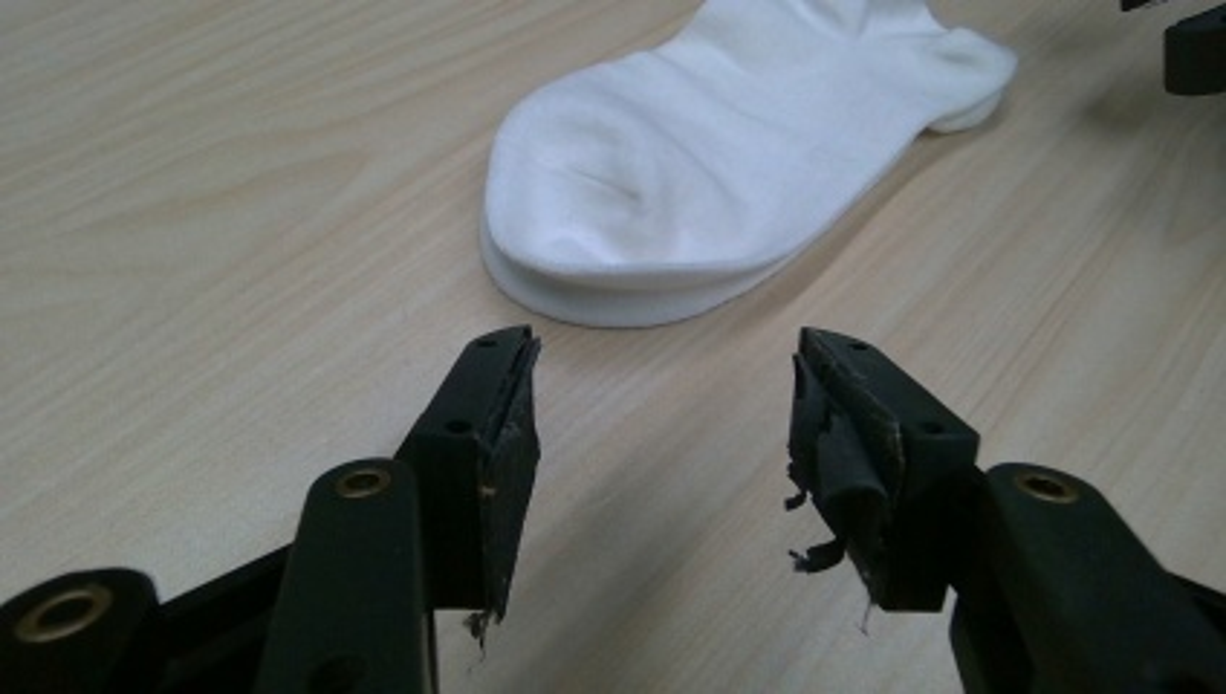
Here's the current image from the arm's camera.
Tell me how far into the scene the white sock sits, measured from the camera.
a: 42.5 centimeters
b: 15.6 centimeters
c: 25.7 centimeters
b
